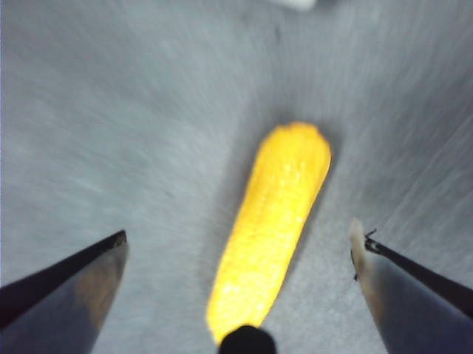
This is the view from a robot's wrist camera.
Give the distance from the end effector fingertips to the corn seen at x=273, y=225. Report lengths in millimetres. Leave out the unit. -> 61
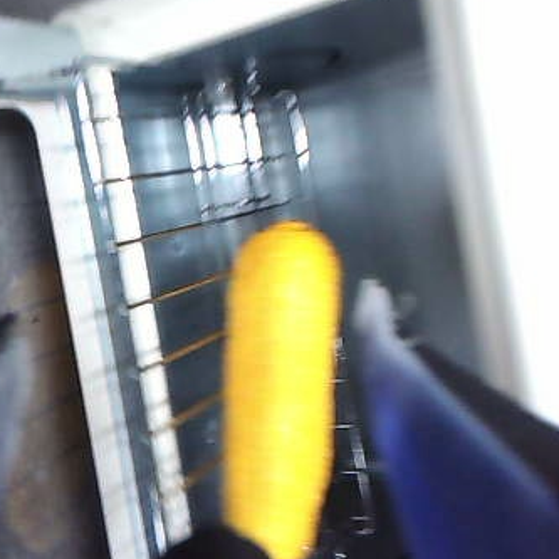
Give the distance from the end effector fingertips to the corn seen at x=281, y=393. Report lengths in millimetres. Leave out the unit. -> 172
